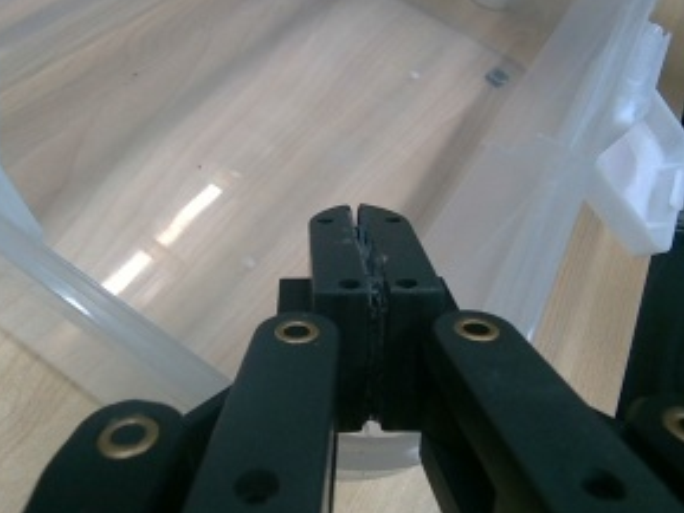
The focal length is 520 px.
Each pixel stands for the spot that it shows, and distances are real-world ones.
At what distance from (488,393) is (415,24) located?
0.316m

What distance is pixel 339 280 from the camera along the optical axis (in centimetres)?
8.9

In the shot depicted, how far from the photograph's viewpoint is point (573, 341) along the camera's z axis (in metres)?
0.227

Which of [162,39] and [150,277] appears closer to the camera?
[150,277]

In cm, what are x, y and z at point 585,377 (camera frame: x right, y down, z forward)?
(10.2, 5.1, 21.9)

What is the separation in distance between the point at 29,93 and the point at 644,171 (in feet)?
0.840

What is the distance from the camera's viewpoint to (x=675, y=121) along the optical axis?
0.202 m

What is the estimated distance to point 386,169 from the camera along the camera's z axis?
0.832ft

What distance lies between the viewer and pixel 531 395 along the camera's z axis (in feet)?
0.207

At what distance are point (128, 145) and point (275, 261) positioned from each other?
0.085m

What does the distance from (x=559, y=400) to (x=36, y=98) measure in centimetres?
24.5

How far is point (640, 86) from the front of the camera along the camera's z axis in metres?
0.154

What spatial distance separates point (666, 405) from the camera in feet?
0.205

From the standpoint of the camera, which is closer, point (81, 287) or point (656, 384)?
point (81, 287)

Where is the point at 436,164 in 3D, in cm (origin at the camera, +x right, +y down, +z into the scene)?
(4.8, -4.7, 26.5)

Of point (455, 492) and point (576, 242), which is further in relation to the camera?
point (576, 242)

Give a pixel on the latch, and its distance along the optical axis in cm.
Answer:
[642,173], 19.0 cm

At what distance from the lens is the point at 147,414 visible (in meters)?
0.061
